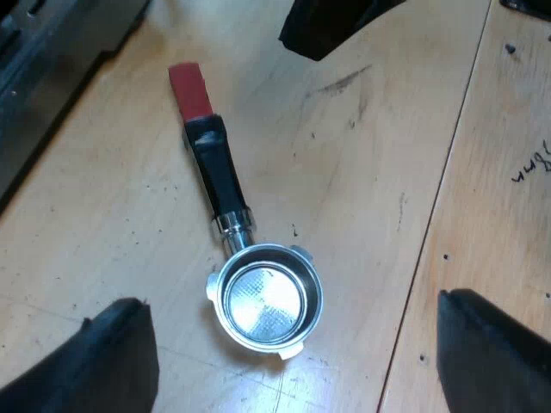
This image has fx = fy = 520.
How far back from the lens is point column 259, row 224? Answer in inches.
About 13 in.

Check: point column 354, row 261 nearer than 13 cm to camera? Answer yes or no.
No.

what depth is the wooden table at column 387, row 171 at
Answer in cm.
That's 36 cm.

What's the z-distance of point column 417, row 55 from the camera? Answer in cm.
Depth: 41 cm.

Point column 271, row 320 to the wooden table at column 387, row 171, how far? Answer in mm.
The distance is about 139 mm.

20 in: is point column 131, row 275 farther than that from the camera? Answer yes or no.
No.

